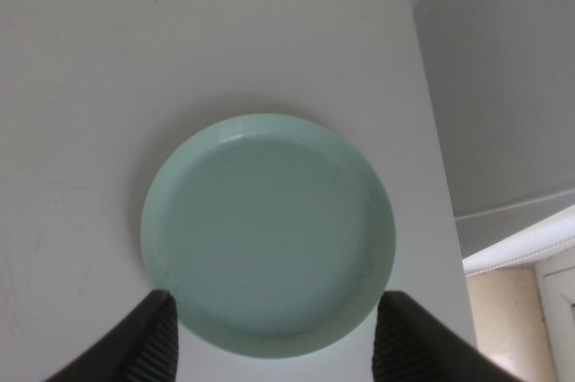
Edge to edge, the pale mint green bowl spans 18.4 centimeters.
